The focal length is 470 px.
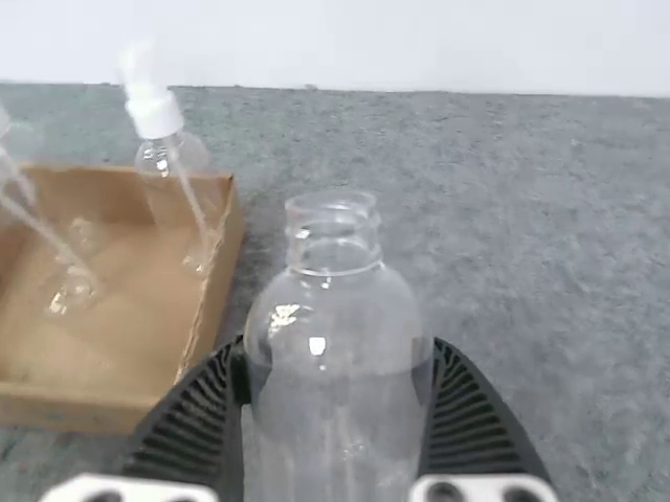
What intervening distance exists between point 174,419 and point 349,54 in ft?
1.641

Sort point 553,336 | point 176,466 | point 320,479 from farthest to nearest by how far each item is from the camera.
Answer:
point 553,336 → point 320,479 → point 176,466

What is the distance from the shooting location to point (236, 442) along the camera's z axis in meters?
0.097

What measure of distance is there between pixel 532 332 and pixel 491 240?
0.289ft

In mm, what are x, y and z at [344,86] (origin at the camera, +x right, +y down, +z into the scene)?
(1, -190, 541)

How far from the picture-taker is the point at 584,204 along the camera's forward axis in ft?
1.374

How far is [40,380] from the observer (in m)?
0.325

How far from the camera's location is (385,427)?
112 mm

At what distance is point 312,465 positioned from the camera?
0.112 meters

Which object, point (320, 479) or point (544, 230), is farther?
point (544, 230)

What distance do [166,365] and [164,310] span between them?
0.047 m

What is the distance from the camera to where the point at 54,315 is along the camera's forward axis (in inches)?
14.07

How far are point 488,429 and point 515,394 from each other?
0.253 metres

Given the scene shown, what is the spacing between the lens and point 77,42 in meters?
0.514

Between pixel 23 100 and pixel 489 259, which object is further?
pixel 23 100

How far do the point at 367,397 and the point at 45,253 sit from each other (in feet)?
1.226

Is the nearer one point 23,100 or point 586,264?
point 586,264

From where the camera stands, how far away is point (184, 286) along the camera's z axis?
371 mm

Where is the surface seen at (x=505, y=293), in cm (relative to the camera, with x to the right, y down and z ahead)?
(12.4, 3.2, 36.6)

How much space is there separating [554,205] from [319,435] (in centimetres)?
37.5

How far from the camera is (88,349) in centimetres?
34.1

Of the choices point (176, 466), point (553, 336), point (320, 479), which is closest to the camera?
point (176, 466)

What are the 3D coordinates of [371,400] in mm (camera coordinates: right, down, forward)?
(6, 34, 109)
